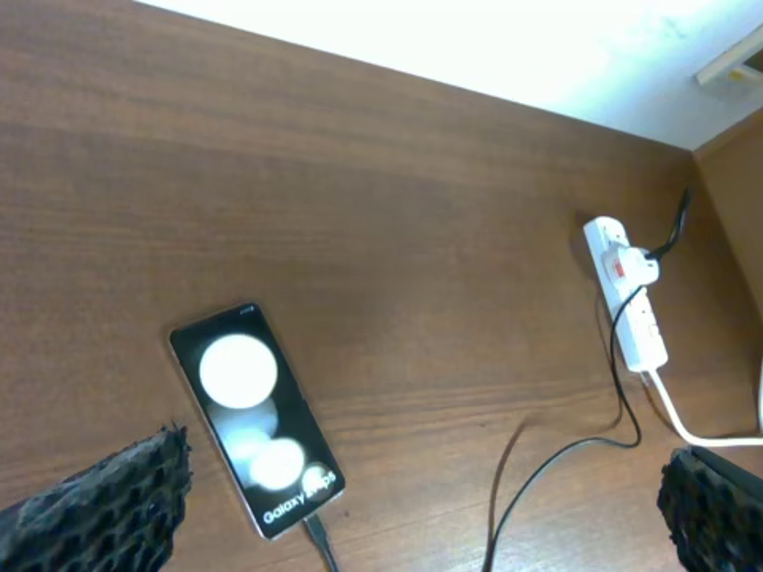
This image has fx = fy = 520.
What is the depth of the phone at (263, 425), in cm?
38.4
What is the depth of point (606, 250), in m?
0.673
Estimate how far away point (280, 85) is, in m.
0.516
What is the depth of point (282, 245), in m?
0.450
